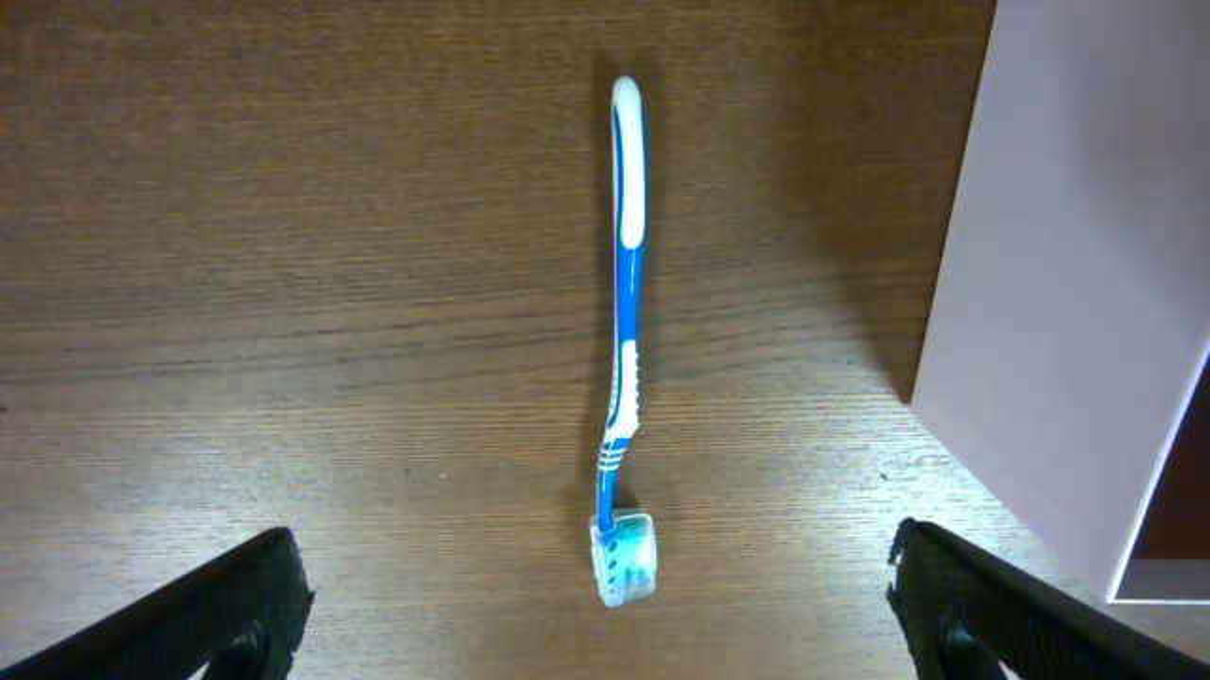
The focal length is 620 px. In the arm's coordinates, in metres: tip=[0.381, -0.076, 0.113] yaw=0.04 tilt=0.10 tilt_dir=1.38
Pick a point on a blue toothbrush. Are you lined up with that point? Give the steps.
Blue toothbrush: at (624, 527)
Spot straight below the gripper: (596, 314)
Gap right in the image ≈ 0.011 m
Gap up in the image ≈ -0.082 m
Image right, in the arm's axes = (cos(yaw), sin(yaw)) = (cos(0.04), sin(0.04)) = (0.999, 0.040)
Image up, in the arm's axes = (-sin(yaw), cos(yaw)) = (-0.040, 0.999)
Move = gap right * image right + gap up * image up = 0.011 * (0.999, 0.040) + (-0.082) * (-0.040, 0.999) = (0.014, -0.081) m
New position = tip + move = (0.381, -0.076) + (0.014, -0.081) = (0.395, -0.157) m
Distance to move = sqrt(0.014^2 + (-0.081)^2) = 0.082 m
Lined up (within 0.02 m)? 0.082 >= 0.02, so no
